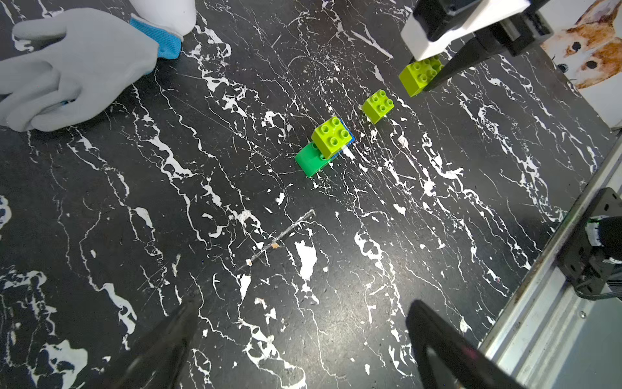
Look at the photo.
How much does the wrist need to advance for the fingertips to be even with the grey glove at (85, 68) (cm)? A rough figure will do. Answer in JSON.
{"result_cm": 20}
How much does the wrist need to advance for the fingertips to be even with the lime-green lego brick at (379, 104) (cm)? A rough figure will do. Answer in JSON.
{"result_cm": 26}
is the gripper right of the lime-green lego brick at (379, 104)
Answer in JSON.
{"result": false}
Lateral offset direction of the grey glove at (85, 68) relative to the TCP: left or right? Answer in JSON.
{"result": "left"}
